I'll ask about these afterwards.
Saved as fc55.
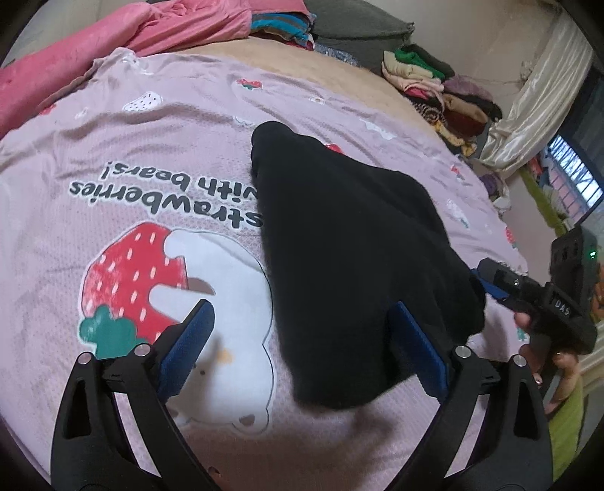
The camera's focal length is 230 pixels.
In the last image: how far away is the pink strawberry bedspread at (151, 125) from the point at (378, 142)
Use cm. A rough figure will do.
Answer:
39cm
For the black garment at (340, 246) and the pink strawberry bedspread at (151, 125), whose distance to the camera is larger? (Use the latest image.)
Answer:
The pink strawberry bedspread
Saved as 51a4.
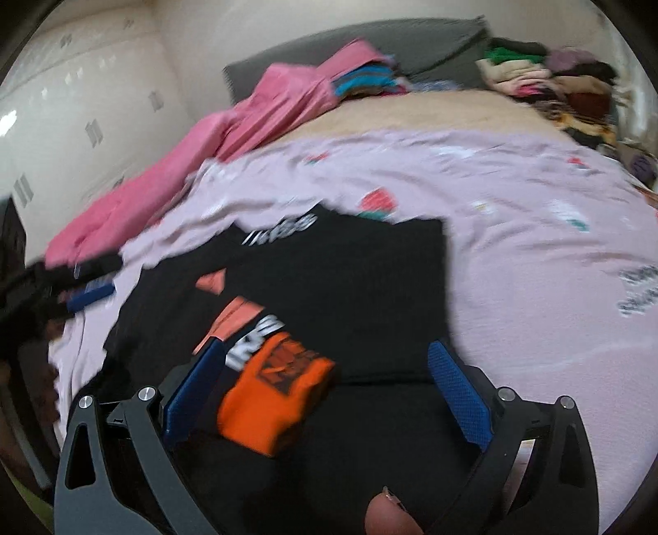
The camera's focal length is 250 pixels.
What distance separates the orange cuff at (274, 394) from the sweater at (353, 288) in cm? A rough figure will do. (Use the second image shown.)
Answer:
11cm
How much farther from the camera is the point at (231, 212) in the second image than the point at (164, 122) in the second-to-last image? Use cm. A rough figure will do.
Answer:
17cm
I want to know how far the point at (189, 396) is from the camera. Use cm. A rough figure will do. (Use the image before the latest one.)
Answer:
11cm
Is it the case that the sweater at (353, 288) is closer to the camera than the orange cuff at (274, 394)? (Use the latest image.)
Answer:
Nope
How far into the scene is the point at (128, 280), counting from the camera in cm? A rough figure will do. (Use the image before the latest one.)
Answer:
13cm
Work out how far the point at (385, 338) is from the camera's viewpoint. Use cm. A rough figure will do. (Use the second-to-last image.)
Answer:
12cm
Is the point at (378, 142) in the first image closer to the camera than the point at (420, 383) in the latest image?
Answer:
Nope
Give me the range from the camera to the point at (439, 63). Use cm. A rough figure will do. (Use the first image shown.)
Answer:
108cm
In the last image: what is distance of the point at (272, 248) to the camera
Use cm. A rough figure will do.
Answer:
29cm
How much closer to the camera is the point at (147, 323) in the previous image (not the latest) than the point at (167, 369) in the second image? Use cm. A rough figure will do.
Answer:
7cm
